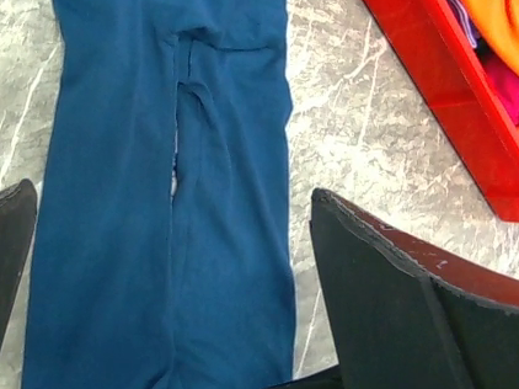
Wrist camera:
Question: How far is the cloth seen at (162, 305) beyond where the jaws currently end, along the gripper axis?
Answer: Approx. 3.7 centimeters.

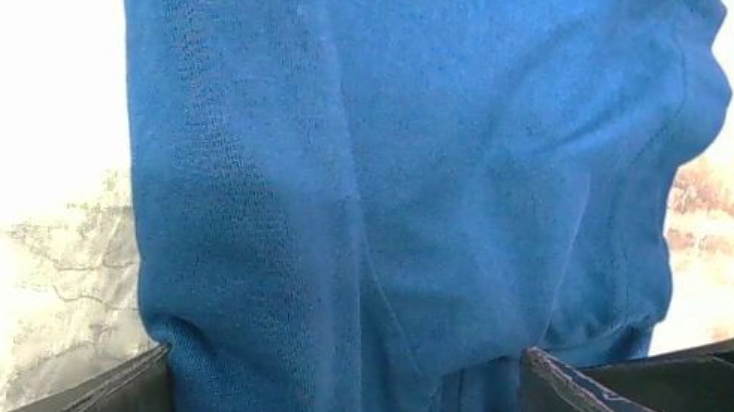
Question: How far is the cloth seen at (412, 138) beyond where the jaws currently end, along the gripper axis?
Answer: Approx. 6.1 centimeters.

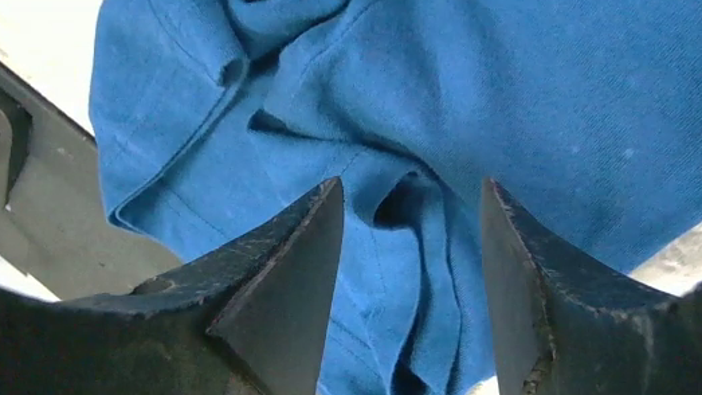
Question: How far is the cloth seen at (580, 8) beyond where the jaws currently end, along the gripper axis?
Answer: Approx. 3.6 centimeters.

